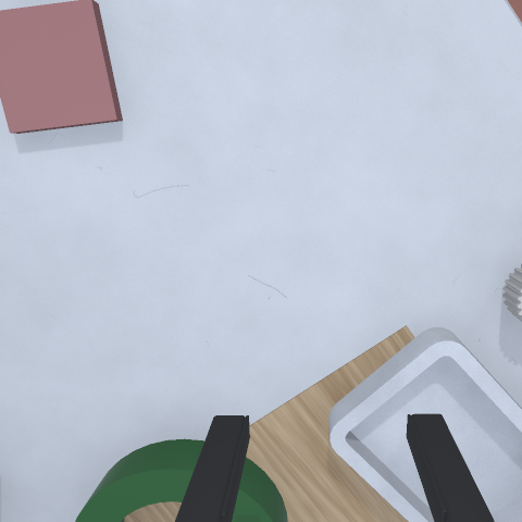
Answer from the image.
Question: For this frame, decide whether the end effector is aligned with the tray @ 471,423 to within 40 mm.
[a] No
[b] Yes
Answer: [a]

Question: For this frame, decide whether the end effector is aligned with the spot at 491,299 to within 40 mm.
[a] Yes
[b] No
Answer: [b]

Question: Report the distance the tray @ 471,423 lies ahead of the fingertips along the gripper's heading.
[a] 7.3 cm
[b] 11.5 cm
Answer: [a]

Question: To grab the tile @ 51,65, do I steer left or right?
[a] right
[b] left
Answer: [b]

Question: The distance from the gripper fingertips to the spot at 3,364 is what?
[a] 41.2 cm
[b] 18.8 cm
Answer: [b]

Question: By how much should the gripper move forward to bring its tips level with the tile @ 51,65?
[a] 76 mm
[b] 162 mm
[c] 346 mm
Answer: [a]

